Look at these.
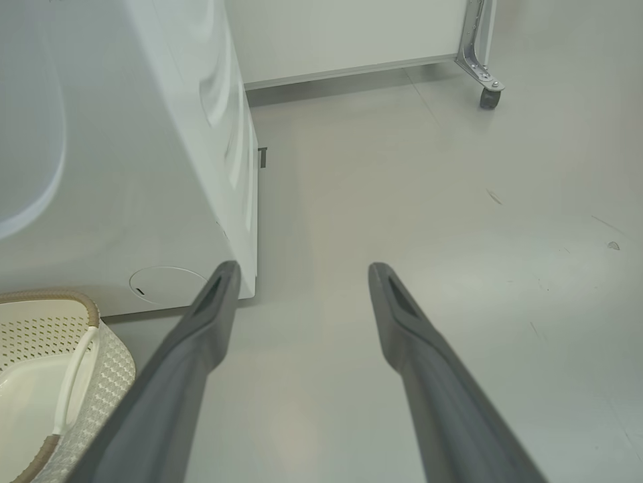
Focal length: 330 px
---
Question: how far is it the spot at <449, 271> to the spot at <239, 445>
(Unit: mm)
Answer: 414 mm

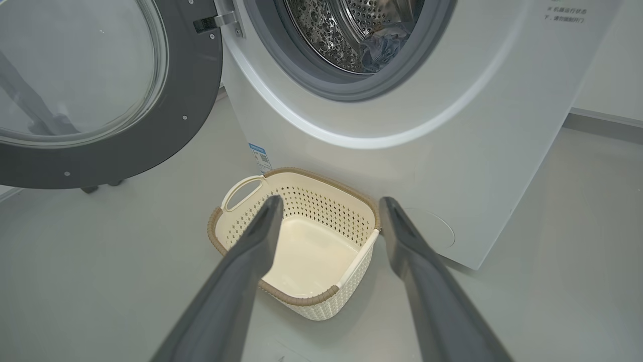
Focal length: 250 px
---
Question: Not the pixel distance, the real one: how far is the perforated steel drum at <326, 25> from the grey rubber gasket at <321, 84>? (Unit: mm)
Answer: 325 mm

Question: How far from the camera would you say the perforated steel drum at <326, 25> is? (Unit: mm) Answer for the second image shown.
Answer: 646 mm

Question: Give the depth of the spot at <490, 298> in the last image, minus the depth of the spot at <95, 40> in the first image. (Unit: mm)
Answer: 233 mm

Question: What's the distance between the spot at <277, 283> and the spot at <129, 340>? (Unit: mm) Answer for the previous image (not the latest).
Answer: 261 mm

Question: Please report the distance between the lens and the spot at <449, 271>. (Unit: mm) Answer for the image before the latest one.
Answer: 574 mm

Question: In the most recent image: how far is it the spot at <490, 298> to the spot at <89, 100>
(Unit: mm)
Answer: 756 mm

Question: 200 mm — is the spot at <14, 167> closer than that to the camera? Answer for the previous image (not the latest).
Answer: nope

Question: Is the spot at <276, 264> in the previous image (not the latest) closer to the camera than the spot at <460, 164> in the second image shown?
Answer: nope

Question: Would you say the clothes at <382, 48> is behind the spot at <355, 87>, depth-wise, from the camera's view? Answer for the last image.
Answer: yep

